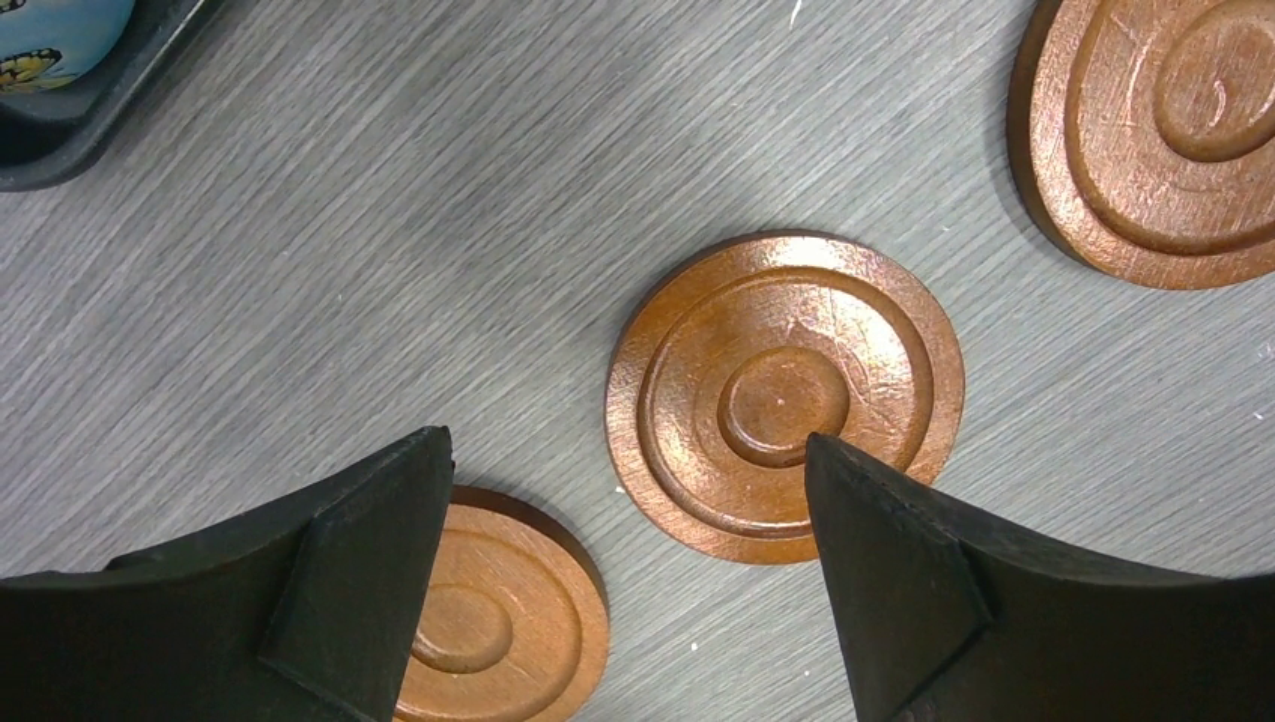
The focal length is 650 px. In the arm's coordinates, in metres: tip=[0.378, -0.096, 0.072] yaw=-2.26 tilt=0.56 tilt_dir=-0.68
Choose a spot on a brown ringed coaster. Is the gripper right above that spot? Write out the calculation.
Brown ringed coaster: at (790, 339)
Where the gripper would land: (629, 377)
Offset right in the image: about 0.048 m
Offset up in the image: about 0.011 m
Image right, in the arm's axes = (cos(yaw), sin(yaw)) = (cos(-2.26), sin(-2.26)) = (-0.636, -0.772)
Image up, in the arm's axes = (-sin(yaw), cos(yaw)) = (0.772, -0.636)
Move = offset right * image right + offset up * image up = 0.048 * (-0.636, -0.772) + 0.011 * (0.772, -0.636) = (-0.022, -0.044) m
Target = tip + move = (0.378, -0.096) + (-0.022, -0.044) = (0.356, -0.140) m
Length of the move = sqrt((-0.022)^2 + (-0.044)^2) = 0.049 m
Lined up (within 0.02 m)? 0.049 >= 0.02, so no
